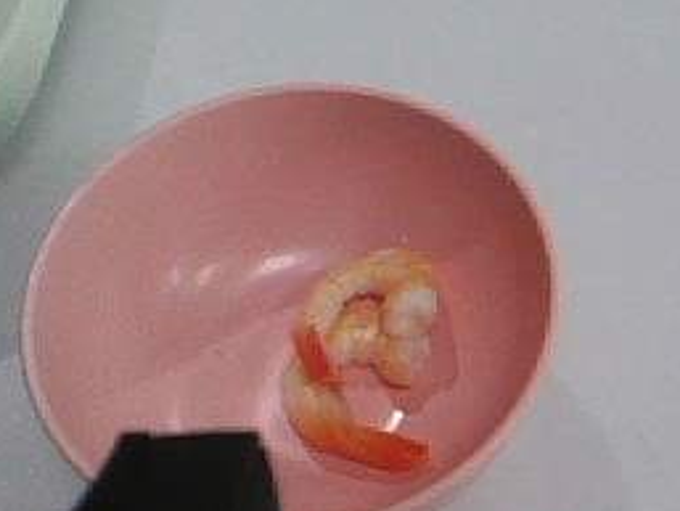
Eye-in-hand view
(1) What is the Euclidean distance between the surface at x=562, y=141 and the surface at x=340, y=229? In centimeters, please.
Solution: roughly 8.7cm
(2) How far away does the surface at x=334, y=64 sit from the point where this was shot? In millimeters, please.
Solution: Its depth is about 455mm.
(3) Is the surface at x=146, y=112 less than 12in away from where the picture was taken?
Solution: no
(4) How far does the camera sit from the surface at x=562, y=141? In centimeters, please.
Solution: 42.8cm.
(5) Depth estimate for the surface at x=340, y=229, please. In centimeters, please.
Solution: Somewhere near 39.2cm.
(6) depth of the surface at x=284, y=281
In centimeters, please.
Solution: It's roughly 39.3cm from the lens.
